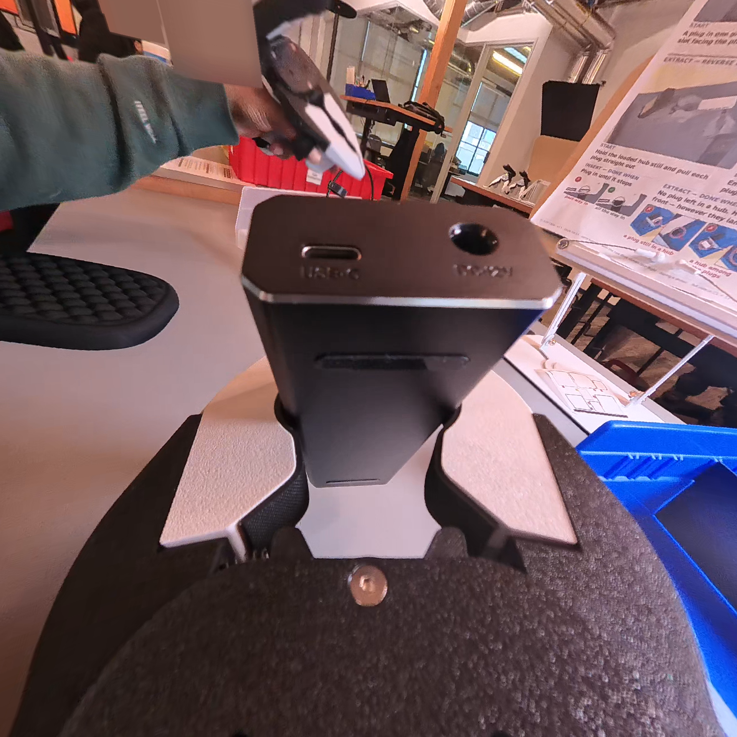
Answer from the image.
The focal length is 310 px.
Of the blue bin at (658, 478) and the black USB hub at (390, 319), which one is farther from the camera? When the black USB hub at (390, 319) and the blue bin at (658, 478) are compared by camera distance, the farther is the blue bin.
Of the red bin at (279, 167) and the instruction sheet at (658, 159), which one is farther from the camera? When the instruction sheet at (658, 159) and the red bin at (279, 167) are compared by camera distance, the farther is the red bin.
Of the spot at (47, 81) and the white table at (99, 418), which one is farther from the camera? When the white table at (99, 418) and the spot at (47, 81) are compared by camera distance, the farther is the spot at (47, 81).
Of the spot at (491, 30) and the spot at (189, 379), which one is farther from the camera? When the spot at (189, 379) and the spot at (491, 30) are compared by camera distance, the farther is the spot at (491, 30).
